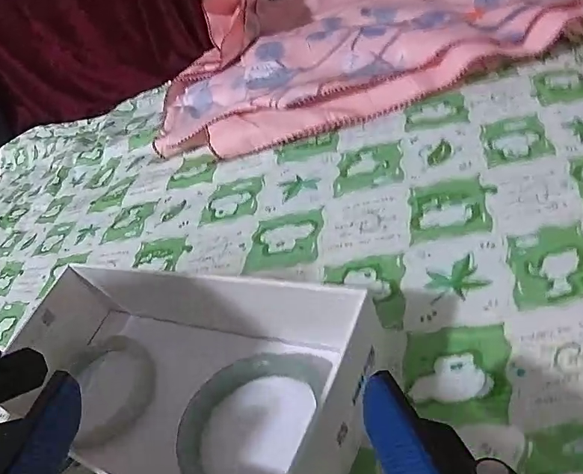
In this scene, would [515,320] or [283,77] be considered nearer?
[515,320]

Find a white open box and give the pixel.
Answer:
(330,438)

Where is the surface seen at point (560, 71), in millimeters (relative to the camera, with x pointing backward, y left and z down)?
(-278, -200, -120)

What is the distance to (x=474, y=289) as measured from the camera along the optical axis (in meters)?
0.191

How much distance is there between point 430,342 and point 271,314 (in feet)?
0.225

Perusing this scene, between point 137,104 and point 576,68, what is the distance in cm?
48.6

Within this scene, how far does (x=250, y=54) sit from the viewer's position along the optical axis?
44.5 cm

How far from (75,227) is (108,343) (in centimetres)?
17.0

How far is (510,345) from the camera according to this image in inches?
6.52

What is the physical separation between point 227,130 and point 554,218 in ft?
0.800

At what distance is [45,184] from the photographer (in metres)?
0.513

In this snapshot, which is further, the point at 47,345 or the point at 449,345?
the point at 47,345

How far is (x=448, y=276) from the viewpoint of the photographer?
0.663ft

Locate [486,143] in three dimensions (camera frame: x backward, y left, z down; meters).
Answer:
(-0.255, -0.119, -0.056)

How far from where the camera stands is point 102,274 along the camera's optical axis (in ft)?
0.783

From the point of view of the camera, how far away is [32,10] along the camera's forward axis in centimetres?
51.3

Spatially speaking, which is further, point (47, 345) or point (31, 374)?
point (47, 345)

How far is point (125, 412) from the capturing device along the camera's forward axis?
0.211 meters
